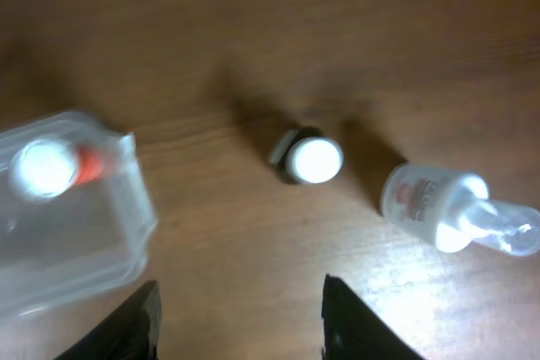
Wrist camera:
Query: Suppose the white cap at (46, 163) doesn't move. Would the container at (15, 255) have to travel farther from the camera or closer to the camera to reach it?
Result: Closer.
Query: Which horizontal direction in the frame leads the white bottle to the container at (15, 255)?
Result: Left.
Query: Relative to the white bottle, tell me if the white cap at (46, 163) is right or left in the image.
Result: Left.
